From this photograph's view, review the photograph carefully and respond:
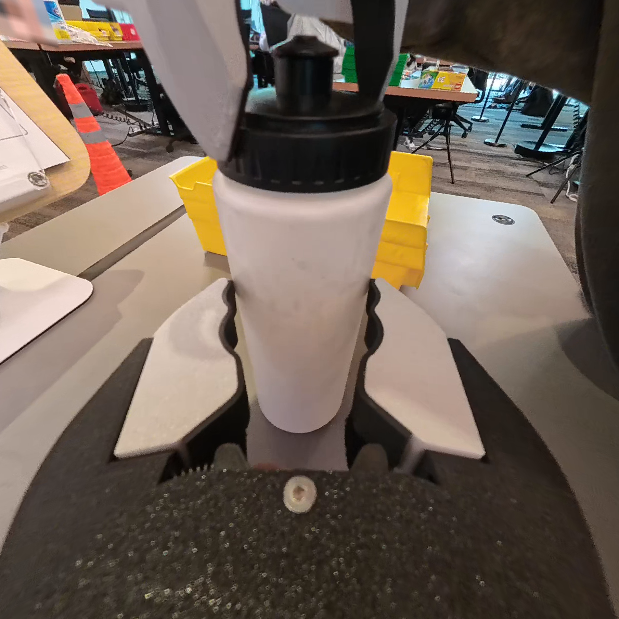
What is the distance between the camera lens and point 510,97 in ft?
13.941

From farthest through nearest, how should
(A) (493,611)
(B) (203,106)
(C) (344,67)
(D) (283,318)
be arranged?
(C) (344,67) > (D) (283,318) > (B) (203,106) > (A) (493,611)

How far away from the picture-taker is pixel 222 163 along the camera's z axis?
3.40 inches

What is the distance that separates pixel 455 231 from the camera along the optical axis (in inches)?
17.55

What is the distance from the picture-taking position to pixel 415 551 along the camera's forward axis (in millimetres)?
44

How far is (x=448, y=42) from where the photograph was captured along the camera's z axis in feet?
0.717

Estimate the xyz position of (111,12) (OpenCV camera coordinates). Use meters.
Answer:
(-2.422, -3.641, 3.210)

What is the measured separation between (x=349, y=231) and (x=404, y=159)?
37.8 cm

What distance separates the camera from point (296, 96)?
8.1 cm

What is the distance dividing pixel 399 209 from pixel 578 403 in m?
0.319

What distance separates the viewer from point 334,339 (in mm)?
134

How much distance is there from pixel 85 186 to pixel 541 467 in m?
2.781

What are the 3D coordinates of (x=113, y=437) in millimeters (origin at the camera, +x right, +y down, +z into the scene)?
(-44, 28, 62)

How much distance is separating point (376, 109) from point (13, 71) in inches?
13.62

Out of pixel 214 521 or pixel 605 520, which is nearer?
pixel 214 521

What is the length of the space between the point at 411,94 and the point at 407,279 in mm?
1433

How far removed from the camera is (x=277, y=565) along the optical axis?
4.2 centimetres

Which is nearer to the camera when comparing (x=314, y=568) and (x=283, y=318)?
(x=314, y=568)

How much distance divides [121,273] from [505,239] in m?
0.557

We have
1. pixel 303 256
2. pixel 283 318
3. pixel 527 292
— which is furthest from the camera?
pixel 527 292

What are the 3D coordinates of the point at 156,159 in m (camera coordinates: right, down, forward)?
(-1.398, -1.376, 2.446)

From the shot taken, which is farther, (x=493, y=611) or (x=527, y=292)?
(x=527, y=292)

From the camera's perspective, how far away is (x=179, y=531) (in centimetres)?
4.5
